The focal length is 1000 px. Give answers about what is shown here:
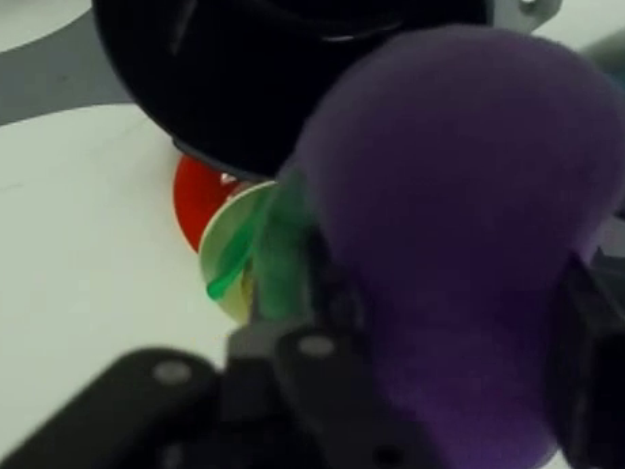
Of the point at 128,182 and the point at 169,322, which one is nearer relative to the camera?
the point at 128,182

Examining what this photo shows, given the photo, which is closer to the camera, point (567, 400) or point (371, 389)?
point (371, 389)

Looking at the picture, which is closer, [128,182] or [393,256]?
[393,256]

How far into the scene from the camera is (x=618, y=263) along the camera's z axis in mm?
370

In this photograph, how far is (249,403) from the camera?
0.125 metres

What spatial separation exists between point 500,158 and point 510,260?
0.052 feet

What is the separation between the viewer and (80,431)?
0.109m

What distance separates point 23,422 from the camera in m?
0.510

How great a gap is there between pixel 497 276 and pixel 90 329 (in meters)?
0.344

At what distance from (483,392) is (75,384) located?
0.368m

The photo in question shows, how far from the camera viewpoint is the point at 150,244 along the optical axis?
1.430 feet

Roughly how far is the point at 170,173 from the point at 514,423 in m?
0.277

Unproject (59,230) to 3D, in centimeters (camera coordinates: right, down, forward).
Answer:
(-11.3, -0.2, 43.7)

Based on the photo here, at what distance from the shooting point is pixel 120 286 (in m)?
0.452

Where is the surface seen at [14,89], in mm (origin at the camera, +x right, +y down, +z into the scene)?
(-96, -47, 314)

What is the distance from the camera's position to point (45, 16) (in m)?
0.378

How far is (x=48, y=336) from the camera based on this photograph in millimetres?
475
